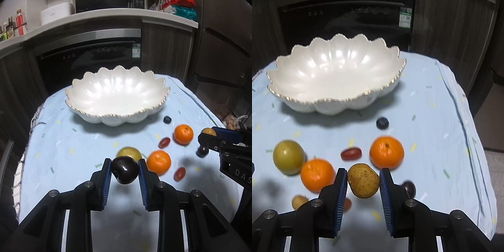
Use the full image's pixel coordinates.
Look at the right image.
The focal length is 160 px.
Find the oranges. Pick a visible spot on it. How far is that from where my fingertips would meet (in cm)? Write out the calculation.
Where the fingertips would meet: at (364, 173), depth ≈ 12.9 cm
Oranges: at (387, 153), depth ≈ 19.8 cm
Ahead = object depth − fingertip depth = 19.8 − 12.9 = 6.9 cm
Right of the fingertips ≈ 2.8 cm
Down from the fingertips ≈ -0.7 cm
Distance = √(ahead² + right² + down²) = √(6.9² + 2.8² + (-0.7)²) = 7.5 cm
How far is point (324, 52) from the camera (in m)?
0.384
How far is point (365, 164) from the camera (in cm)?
12.1
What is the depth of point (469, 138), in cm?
23.5
